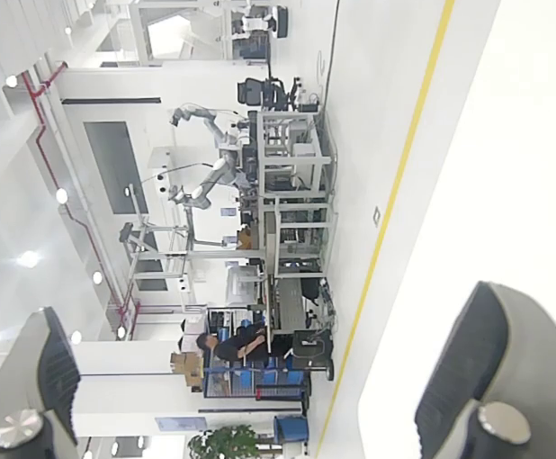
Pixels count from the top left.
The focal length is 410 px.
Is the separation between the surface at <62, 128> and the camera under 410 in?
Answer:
Yes
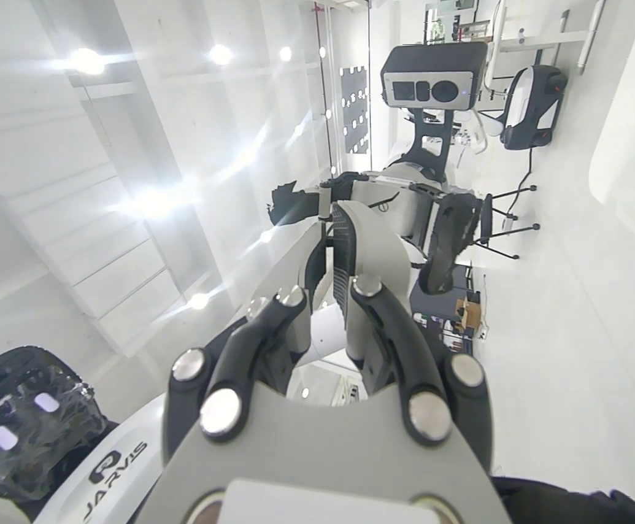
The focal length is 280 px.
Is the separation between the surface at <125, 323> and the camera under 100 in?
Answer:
No
